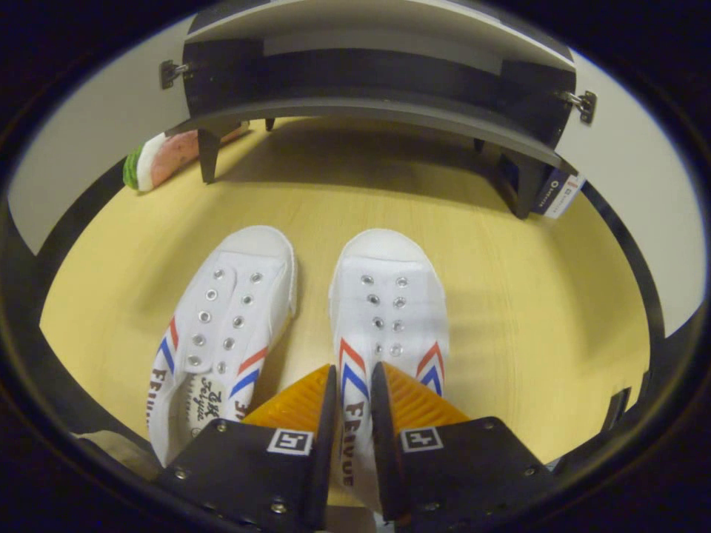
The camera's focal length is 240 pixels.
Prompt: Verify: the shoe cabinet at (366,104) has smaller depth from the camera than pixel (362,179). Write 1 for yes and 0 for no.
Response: 1

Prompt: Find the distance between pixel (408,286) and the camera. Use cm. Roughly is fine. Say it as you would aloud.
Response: sixteen centimetres

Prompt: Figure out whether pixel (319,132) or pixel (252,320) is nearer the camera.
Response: pixel (252,320)

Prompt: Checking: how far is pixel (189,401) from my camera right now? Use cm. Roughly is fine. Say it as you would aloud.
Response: ten centimetres

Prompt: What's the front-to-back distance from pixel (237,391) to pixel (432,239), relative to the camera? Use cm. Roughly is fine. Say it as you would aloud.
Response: thirteen centimetres

